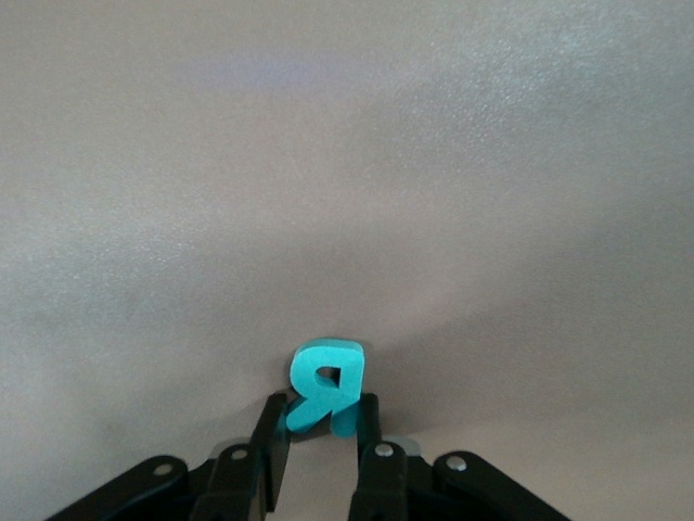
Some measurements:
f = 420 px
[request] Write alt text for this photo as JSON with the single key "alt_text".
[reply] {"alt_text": "A teal letter R, seen mirrored, between the black fingers of a gripper against a plain grey surface."}
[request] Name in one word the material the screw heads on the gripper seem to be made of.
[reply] Metal
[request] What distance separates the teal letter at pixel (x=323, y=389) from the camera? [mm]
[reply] 141
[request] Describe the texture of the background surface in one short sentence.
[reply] It has a fine, slightly grainy texture with a soft sheen.
